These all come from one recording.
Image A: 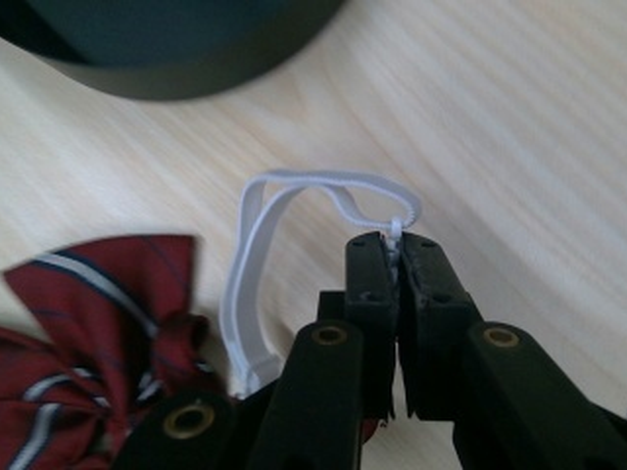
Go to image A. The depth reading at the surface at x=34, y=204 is 163 mm.
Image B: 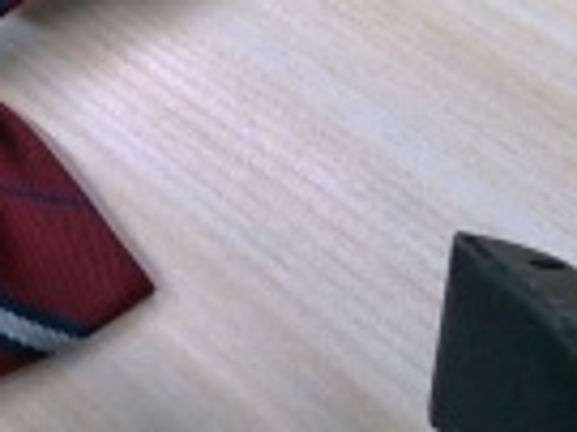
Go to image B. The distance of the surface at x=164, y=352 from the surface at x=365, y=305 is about 29 mm.
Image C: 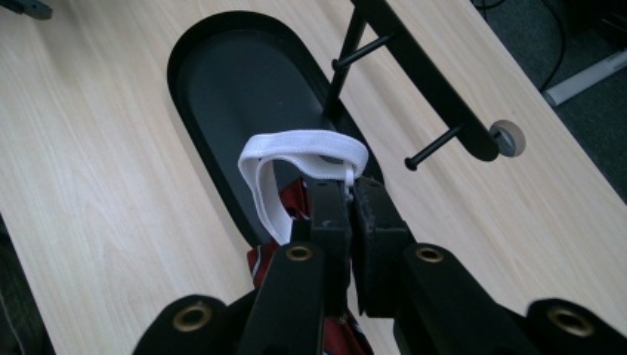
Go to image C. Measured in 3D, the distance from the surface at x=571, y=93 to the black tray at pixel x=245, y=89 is 1395 mm.
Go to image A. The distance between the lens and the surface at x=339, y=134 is 151 mm.
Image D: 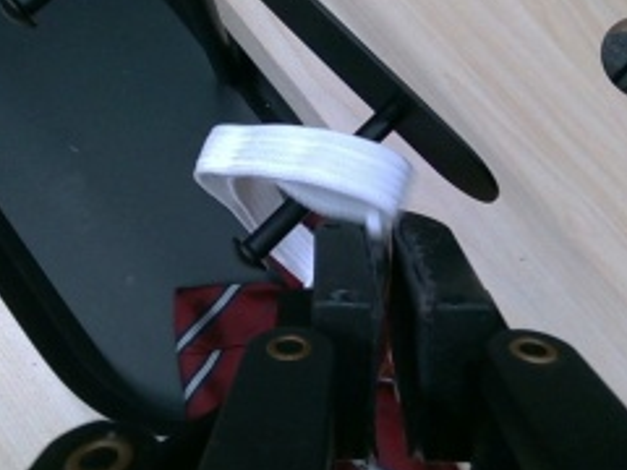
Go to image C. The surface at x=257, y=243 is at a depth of 323 mm.
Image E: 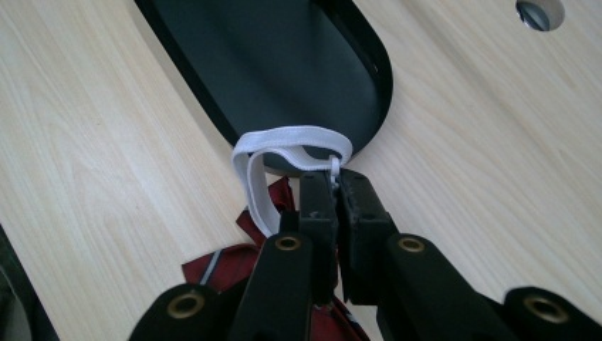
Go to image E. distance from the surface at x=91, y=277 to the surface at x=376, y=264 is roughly 256 mm
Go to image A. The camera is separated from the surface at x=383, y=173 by 148 mm.
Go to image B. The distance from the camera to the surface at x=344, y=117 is 147 mm.
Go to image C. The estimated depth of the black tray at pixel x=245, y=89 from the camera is 364 mm.
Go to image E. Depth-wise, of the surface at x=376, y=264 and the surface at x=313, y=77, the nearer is the surface at x=376, y=264.
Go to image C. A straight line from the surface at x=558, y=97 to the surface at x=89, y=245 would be 1514 mm long.
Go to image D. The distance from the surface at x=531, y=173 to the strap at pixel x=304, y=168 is 233 mm.
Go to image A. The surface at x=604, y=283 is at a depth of 138 mm.
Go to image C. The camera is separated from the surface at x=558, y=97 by 1217 mm.
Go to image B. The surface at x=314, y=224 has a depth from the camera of 140 mm.
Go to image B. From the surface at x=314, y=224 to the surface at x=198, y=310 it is 21 mm.
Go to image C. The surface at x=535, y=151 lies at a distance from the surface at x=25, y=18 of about 613 mm.
